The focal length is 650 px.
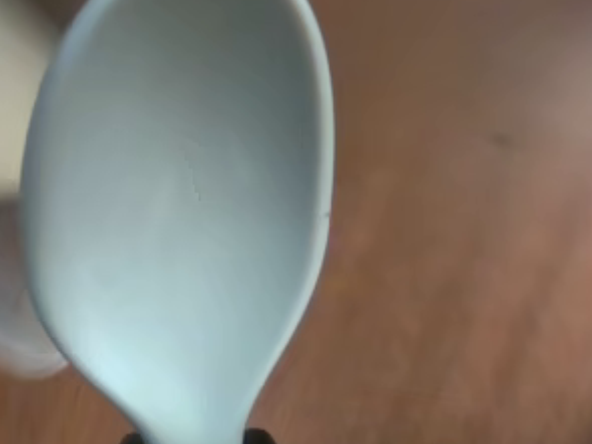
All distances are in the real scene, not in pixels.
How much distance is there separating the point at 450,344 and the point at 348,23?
16.3 centimetres

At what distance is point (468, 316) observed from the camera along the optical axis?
1.063 feet

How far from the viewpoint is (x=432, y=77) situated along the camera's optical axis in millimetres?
326

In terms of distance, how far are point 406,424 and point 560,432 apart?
0.07 m

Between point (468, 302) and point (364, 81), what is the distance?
0.385ft

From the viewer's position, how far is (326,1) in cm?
32.7

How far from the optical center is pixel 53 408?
32.6 cm

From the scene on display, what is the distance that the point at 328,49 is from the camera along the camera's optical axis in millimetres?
327

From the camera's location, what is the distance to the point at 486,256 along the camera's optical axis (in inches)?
12.77

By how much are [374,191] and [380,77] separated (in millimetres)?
56

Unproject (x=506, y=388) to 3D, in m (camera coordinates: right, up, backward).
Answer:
(0.098, -0.079, -0.323)

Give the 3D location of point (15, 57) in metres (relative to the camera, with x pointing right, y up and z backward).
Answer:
(-0.148, 0.087, -0.329)

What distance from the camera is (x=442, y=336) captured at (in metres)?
0.32

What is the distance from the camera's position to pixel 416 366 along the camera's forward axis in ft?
1.06

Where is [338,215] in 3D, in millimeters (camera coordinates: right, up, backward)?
(19, 3, -326)

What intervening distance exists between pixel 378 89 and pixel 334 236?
7.4cm

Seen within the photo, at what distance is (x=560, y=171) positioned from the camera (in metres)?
0.33
